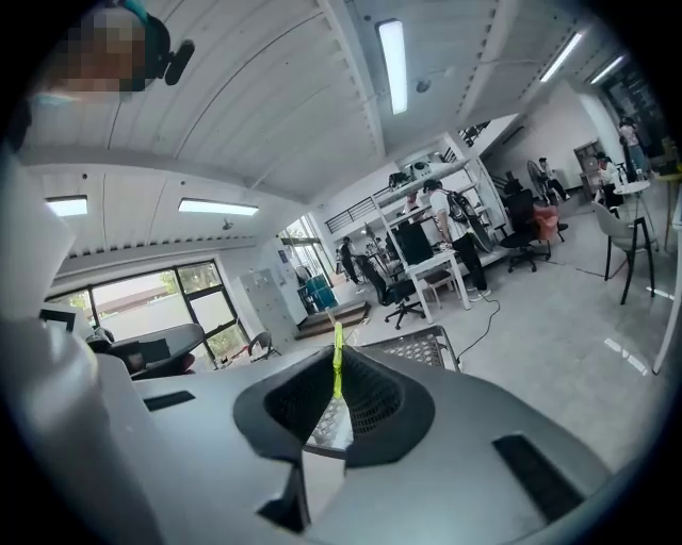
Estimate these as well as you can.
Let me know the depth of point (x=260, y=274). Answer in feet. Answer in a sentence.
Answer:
Relative to the camera, point (x=260, y=274) sits at a depth of 11.4 feet.
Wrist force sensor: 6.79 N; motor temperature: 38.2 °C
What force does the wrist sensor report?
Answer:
6.79 N
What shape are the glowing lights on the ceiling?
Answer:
They are long, narrow rectangles.
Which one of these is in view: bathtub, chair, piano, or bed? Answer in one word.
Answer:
Chair
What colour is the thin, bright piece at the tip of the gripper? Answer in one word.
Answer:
Yellow
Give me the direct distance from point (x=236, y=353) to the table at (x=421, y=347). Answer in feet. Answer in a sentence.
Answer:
Taking depth into account, point (x=236, y=353) and the table at (x=421, y=347) are 12.2 feet apart.
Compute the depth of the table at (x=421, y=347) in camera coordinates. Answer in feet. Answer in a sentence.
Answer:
The camera's distance to the table at (x=421, y=347) comes out to 2.3 feet.
